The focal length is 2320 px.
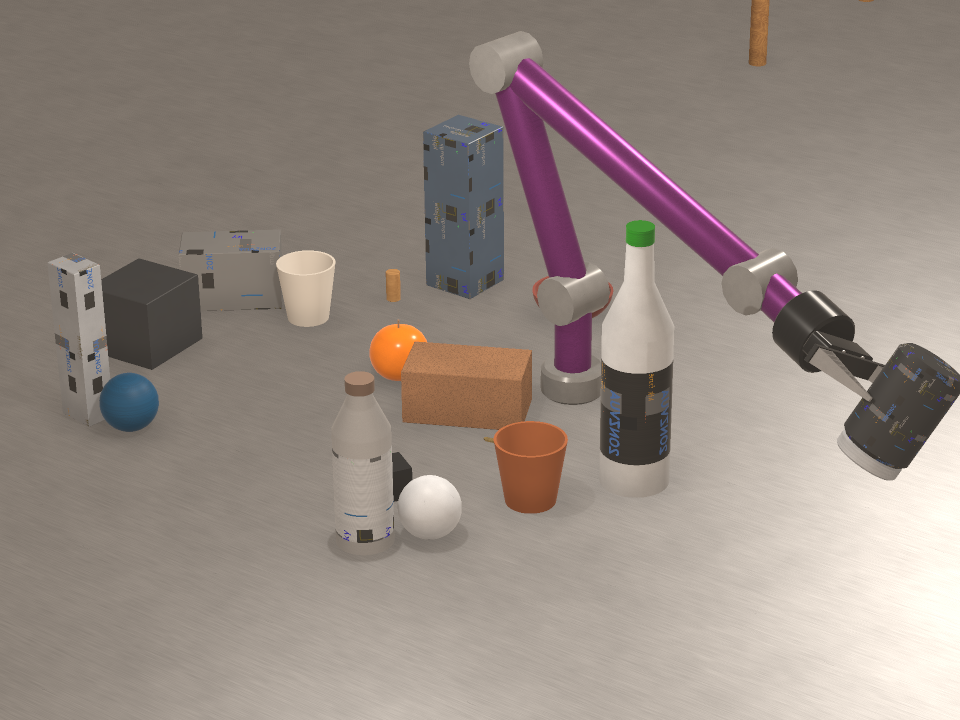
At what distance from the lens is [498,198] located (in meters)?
2.913

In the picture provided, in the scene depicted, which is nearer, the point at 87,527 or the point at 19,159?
the point at 87,527

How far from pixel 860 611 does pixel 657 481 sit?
0.970 feet

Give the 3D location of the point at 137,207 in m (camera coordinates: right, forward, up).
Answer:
(-0.471, 3.193, 0.210)

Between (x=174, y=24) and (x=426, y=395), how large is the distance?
1.462 metres

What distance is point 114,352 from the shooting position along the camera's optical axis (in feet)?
9.128

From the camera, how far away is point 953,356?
277.4 centimetres

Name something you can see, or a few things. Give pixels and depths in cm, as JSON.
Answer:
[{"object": "cylinder", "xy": [393, 285], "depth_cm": 290.9}, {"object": "box", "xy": [150, 312], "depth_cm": 273.0}]

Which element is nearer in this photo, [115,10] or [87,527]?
[87,527]

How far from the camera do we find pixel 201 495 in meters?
2.499

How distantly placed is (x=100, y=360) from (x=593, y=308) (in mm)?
560

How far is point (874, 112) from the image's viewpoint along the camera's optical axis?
348.7 centimetres

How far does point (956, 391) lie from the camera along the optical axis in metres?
2.315

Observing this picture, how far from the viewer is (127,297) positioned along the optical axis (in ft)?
8.979

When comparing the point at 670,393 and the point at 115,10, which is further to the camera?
the point at 115,10

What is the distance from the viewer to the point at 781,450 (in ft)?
8.448

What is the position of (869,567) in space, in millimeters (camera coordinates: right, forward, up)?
(396, 2359, -211)

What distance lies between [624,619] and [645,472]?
239 mm
